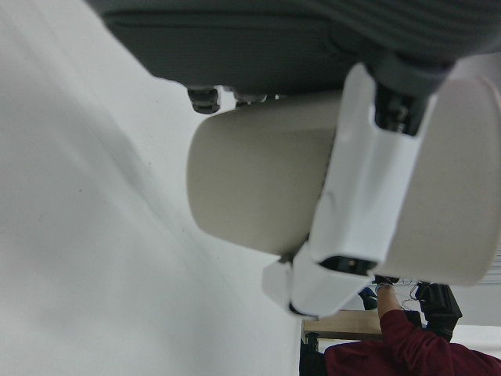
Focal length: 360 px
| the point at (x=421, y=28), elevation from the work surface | 21.0 cm. |
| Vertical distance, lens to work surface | 20.0 cm. |
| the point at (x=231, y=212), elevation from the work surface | 15.7 cm. |
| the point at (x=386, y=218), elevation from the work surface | 20.4 cm. |
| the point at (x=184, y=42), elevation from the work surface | 16.0 cm. |
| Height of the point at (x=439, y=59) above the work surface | 21.4 cm. |
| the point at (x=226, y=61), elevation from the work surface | 16.7 cm. |
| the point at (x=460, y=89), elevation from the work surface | 22.5 cm. |
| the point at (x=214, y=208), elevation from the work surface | 15.0 cm. |
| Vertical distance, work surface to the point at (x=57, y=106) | 0.0 cm. |
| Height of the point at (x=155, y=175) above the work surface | 0.0 cm. |
